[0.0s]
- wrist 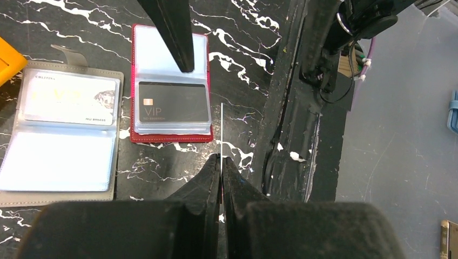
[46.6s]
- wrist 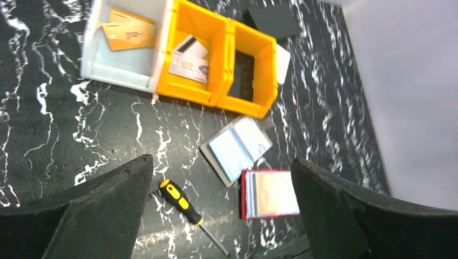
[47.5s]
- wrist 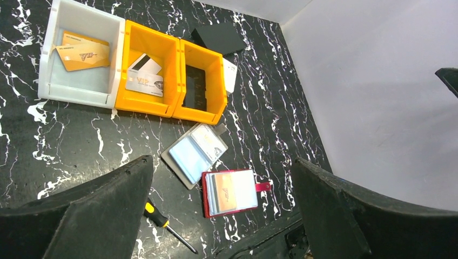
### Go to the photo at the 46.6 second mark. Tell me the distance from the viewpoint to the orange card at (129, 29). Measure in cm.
45

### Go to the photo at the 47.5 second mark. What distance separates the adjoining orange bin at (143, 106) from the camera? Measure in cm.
48

